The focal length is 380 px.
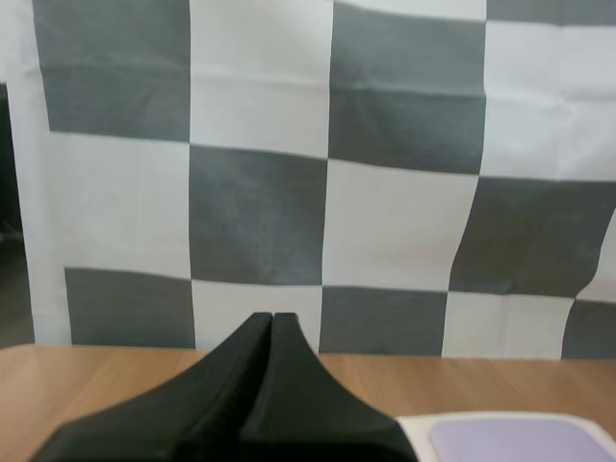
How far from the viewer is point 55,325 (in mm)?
461

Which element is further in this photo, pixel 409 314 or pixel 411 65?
pixel 409 314

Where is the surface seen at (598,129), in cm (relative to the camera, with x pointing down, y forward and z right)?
(-10.3, 37.8, 28.9)

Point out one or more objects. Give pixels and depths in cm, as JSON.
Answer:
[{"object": "lilac lid", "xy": [520, 442], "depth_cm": 24.1}]

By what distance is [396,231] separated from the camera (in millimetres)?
427

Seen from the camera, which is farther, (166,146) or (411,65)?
(166,146)

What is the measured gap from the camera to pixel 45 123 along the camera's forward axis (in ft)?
1.30

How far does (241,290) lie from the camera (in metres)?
0.45

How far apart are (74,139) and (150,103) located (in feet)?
0.31

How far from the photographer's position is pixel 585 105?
376mm

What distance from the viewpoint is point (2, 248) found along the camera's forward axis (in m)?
2.66

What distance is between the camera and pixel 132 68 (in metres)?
0.38

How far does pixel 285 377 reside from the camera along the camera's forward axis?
0.08 m

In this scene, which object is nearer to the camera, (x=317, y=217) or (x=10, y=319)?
(x=317, y=217)

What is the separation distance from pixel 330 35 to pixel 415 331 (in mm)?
351

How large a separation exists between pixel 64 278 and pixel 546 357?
23.94 inches

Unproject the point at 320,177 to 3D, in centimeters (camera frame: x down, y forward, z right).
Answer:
(-5.8, 41.6, 0.7)

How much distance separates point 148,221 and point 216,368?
38.4 cm
